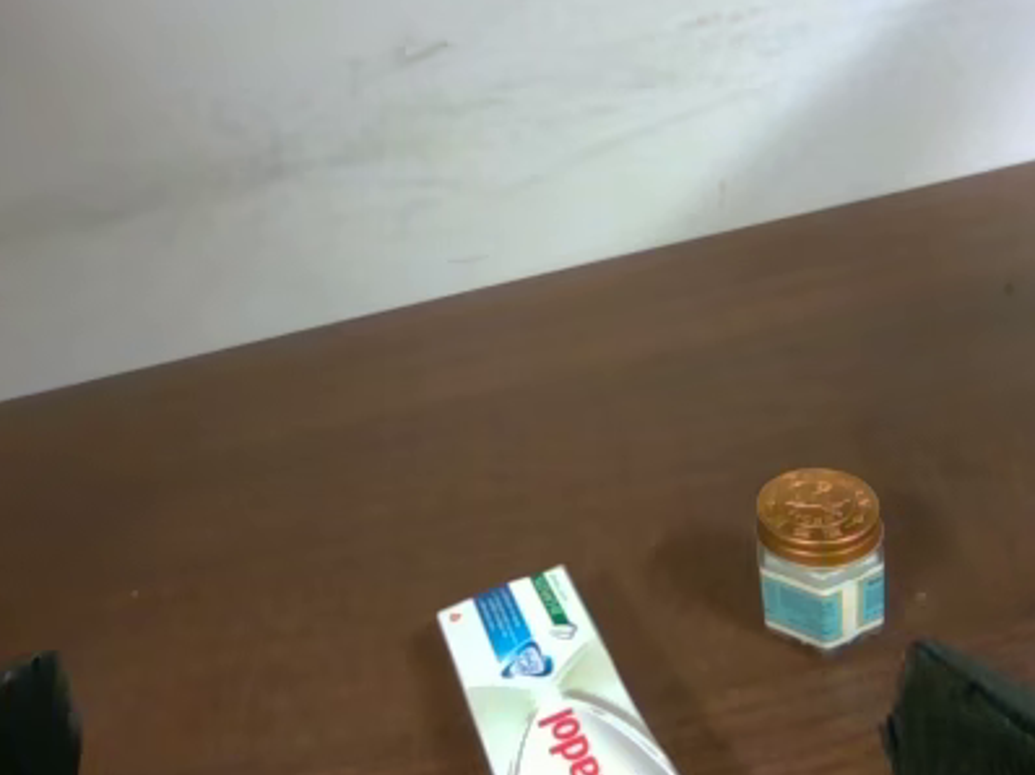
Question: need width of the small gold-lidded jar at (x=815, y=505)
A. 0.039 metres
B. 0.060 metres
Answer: A

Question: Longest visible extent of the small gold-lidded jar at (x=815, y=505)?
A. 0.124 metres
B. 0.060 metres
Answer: B

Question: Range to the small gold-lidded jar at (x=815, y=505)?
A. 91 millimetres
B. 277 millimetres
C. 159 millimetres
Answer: B

